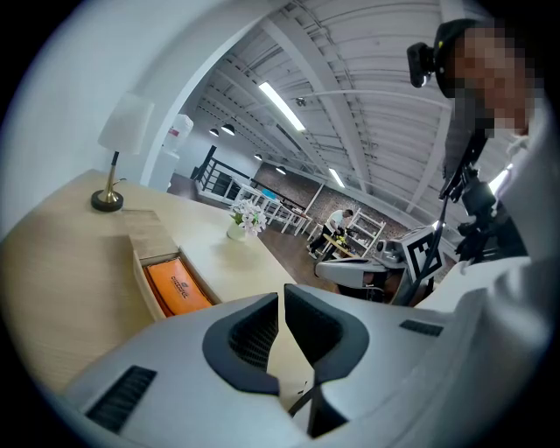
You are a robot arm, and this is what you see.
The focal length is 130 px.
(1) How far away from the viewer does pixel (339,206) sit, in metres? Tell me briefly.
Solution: The distance between the lens and pixel (339,206) is 4.649 m.
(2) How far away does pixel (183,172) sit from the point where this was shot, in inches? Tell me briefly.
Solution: The distance between the lens and pixel (183,172) is 163.7 in.
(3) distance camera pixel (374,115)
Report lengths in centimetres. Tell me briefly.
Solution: The estimated depth of pixel (374,115) from the camera is 153.3 cm.
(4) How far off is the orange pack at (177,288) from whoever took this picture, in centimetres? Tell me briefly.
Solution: The depth of the orange pack at (177,288) is 19.1 cm.
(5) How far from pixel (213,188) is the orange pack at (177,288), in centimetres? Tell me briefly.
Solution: Measured point to point, the orange pack at (177,288) and pixel (213,188) are 376.7 cm apart.
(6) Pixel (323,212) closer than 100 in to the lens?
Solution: no
